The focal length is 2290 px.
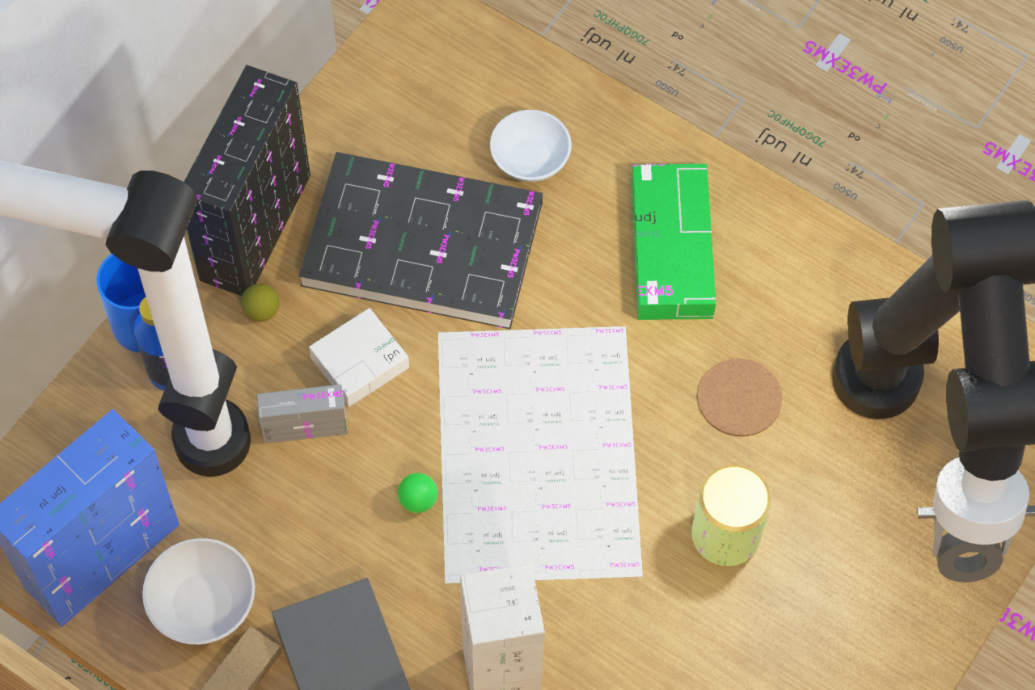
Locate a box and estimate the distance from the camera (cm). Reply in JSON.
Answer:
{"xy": [673, 241], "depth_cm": 257.3}

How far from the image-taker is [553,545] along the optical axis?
2.454 metres

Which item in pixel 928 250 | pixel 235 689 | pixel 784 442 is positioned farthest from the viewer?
pixel 928 250

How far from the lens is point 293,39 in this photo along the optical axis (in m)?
2.988

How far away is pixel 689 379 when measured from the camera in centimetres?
254.2

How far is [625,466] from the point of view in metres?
2.495

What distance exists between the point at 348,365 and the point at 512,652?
0.444m

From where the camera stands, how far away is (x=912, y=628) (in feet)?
7.931

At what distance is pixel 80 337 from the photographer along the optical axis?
2914 mm

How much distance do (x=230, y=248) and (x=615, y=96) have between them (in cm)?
51.6

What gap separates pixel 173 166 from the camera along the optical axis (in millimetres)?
2880

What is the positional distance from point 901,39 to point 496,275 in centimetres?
147.7

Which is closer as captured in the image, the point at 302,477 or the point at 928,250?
the point at 302,477

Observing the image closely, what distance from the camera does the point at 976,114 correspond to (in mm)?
3755

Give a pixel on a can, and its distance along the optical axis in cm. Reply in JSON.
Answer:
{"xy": [730, 515], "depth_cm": 235.3}

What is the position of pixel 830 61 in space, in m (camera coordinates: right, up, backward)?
(0.517, 0.471, -3.798)

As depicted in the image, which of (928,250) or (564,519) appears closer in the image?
(564,519)

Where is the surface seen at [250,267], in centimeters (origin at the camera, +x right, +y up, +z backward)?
(-29.6, 8.6, -254.4)

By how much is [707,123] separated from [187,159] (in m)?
1.118
